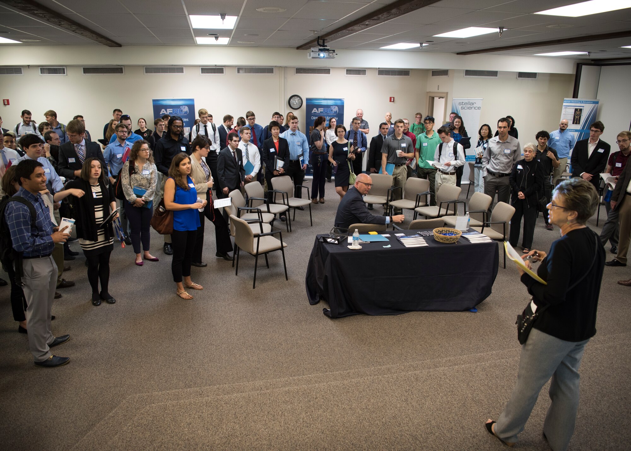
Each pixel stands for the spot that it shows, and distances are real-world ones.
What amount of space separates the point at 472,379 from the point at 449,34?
674cm

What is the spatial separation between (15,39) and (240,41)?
4.49 metres

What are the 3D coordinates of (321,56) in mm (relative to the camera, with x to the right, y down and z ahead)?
(130, -3386, 8242)

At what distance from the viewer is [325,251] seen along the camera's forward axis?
4.04 meters

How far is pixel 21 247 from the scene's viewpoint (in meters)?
2.94

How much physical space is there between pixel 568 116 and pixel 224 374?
38.6 ft

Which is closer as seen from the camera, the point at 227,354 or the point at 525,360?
the point at 525,360

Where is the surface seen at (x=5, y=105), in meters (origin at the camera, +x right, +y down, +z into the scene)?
(-7.59, -2.93, 10.07)

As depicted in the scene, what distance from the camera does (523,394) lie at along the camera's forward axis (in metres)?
2.31

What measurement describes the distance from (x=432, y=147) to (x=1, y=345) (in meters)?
6.75

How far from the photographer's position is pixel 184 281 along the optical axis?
16.2ft

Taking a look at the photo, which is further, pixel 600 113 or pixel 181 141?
pixel 600 113

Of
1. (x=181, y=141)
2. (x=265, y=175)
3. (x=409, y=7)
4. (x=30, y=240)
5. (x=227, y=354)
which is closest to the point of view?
(x=30, y=240)

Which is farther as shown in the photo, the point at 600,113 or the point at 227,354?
the point at 600,113

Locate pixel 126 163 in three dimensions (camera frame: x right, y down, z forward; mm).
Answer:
(-2299, -761, 5012)

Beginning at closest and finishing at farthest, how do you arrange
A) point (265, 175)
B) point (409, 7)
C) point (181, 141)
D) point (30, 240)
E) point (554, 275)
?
point (554, 275)
point (30, 240)
point (409, 7)
point (181, 141)
point (265, 175)

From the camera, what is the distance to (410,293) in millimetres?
4176

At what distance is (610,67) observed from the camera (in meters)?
11.5

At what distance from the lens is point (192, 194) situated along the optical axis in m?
4.37

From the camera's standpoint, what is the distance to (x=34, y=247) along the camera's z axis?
118 inches

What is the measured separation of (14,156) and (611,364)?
667cm

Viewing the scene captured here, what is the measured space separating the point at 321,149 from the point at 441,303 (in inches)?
198

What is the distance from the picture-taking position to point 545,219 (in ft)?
24.0
